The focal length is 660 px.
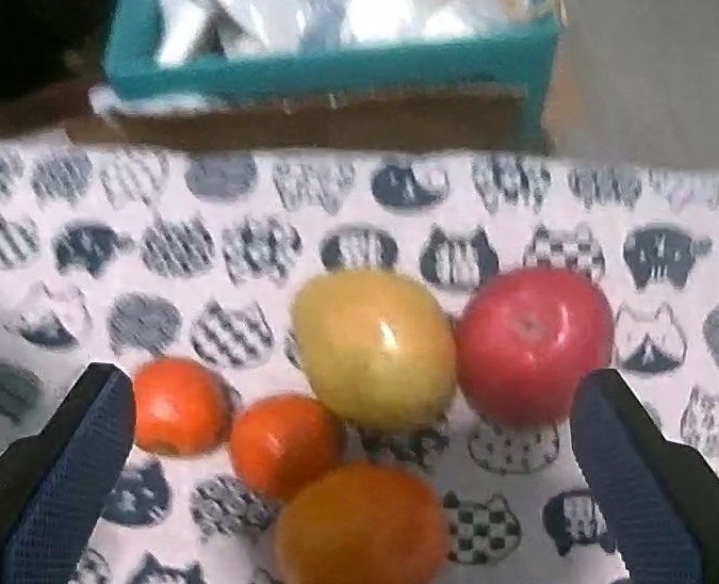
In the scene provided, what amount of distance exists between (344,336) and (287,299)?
0.253 feet

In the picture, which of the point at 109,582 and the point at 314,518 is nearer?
the point at 314,518

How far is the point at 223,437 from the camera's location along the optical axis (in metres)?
0.289

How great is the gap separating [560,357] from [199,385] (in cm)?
15.1

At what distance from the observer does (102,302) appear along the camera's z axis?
1.087 ft

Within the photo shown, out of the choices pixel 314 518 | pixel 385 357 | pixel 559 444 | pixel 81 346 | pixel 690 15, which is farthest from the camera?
pixel 690 15

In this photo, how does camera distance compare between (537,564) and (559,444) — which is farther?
(559,444)

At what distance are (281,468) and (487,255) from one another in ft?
0.476

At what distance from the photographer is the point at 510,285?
270mm

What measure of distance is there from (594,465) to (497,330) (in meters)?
0.161

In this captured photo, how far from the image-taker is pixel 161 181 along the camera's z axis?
0.347 metres

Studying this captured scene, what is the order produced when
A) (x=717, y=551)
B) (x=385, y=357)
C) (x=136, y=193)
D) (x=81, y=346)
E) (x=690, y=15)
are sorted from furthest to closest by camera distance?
(x=690, y=15)
(x=136, y=193)
(x=81, y=346)
(x=385, y=357)
(x=717, y=551)

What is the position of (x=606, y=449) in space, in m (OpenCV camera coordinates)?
(0.040, 0.027, 0.101)

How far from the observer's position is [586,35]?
956 mm

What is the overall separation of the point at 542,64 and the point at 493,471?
31.6cm

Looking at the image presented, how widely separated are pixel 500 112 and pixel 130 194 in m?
0.297

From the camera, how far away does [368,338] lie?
259mm

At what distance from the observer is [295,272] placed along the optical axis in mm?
335

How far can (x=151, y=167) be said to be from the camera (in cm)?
34.9

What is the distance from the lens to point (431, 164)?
0.337 metres

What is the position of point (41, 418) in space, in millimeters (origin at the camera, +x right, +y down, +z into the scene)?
(-159, 68, 302)

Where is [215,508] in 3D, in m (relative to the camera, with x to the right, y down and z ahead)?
(-0.065, 0.101, 0.287)
